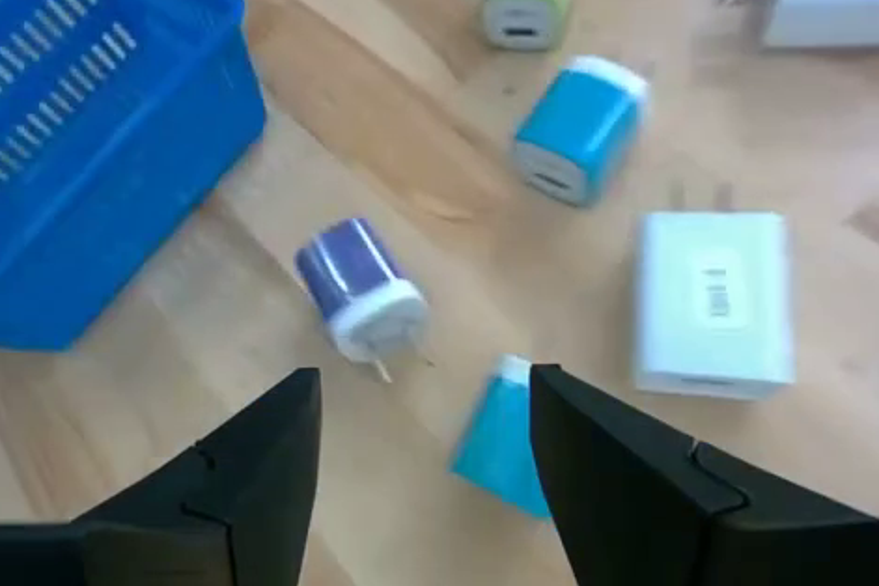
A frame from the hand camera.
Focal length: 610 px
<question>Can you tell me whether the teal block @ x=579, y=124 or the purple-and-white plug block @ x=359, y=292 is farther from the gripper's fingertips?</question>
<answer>teal block</answer>
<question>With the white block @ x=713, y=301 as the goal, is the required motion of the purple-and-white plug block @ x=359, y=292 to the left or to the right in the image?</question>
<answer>right</answer>
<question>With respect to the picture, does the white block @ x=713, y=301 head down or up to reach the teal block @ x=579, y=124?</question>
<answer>up</answer>
